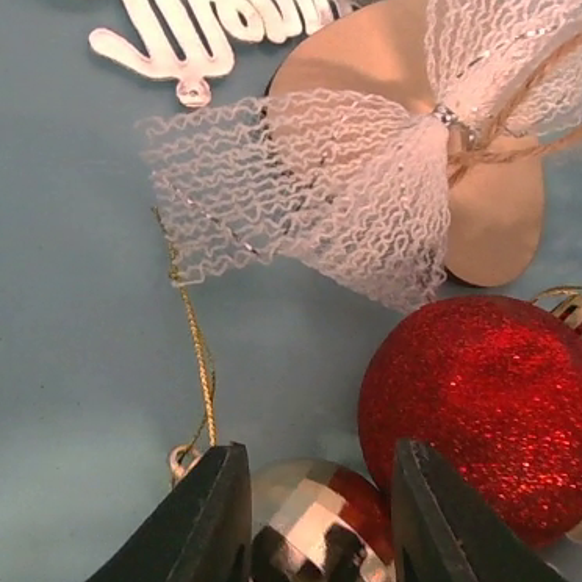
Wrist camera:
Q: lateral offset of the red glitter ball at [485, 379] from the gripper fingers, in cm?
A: Right by 2.8 centimeters.
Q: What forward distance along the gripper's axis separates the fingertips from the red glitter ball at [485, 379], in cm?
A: About 1.4 centimeters.
